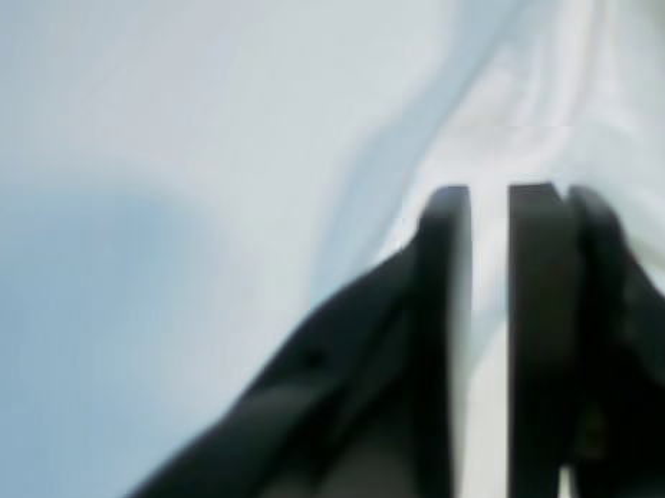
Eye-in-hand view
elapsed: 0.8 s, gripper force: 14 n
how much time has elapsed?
0.8 s
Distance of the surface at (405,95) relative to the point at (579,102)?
about 1.9 inches
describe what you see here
a blurry close-up of pale, whitish-blue material that looks like fabric, with dark gripper parts coming in from the bottom and right.
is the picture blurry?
yes, quite blurry
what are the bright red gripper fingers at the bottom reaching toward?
they're black, not red, and they're over pale fabric
